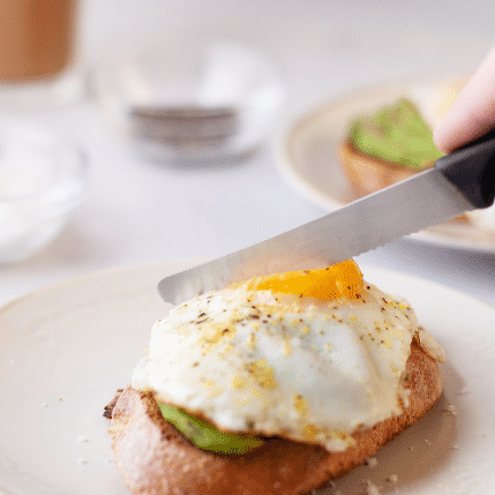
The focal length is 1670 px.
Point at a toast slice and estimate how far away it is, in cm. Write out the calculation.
Pixel: (248, 473)
Opposite edges: (124, 478), (435, 402)
Size in the image = √((435 − 124)² + (478 − 402)²) = 320 px
Actual size ≈ 9.5 cm
Depth = focal length × actual size ÷ size in the image = 1670 × 9.5 ÷ 320 = 49.6 cm
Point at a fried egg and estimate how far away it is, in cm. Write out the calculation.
Pixel: (286, 355)
Opposite edges: (139, 365), (439, 349)
Size in the image = √((439 − 139)² + (365 − 349)²) = 300 px
Actual size ≈ 9.3 cm
Depth = focal length × actual size ÷ size in the image = 1670 × 9.3 ÷ 300 = 51.8 cm
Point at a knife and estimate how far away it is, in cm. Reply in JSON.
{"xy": [411, 200], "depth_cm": 54.3}
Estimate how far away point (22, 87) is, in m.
0.914
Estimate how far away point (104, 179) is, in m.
0.807
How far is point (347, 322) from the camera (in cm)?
53.5
